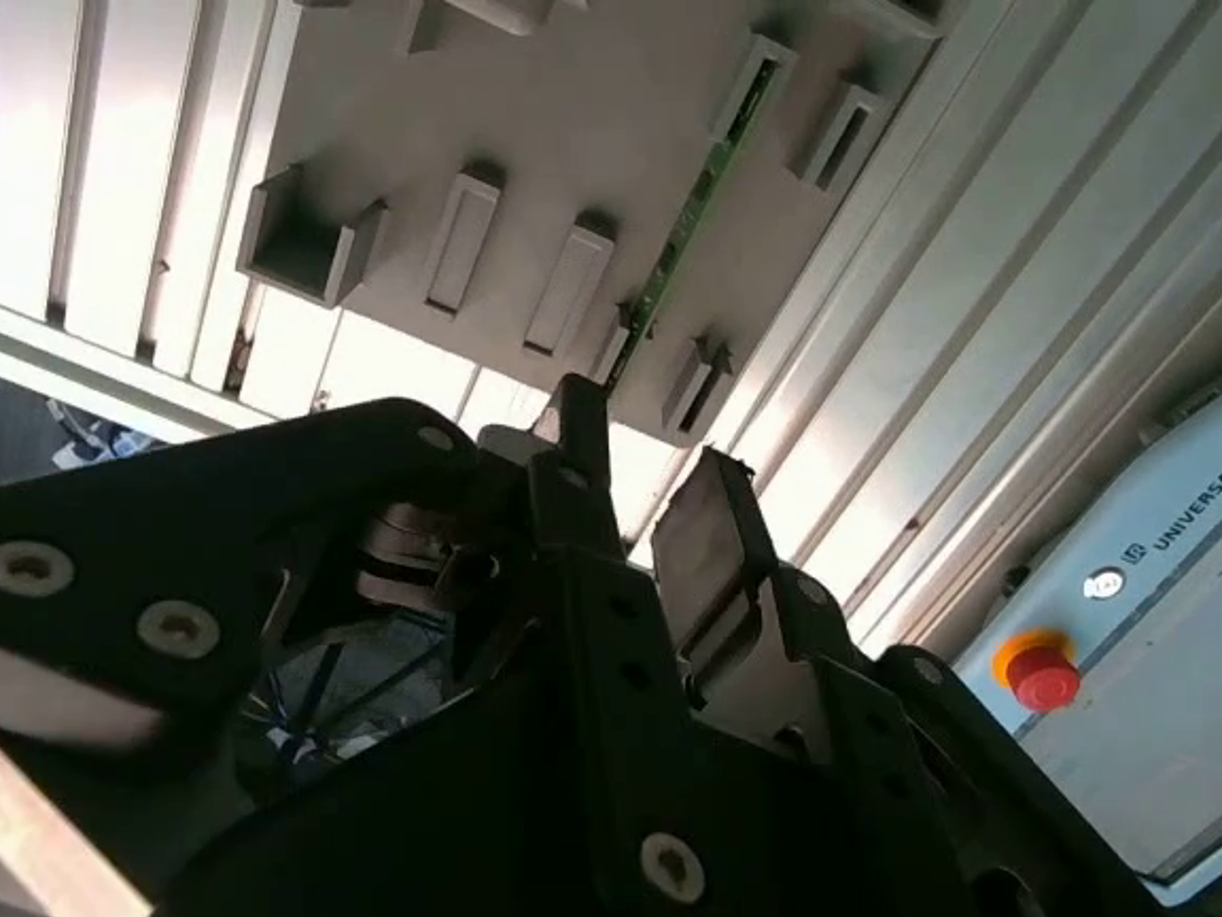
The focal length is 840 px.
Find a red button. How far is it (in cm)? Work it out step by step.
Pixel: (1042, 678)
Edge pixels: (1029, 648), (1058, 707)
Apparent size = √((1058 - 1029)² + (707 - 648)²) = 66 px
True size ≈ 2.9 cm
Depth = focal length × true size / apparent size = 840 × 2.9 / 66 = 36.9 cm
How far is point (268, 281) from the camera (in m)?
0.308
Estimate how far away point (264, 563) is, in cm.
8.4
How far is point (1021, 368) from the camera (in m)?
0.359
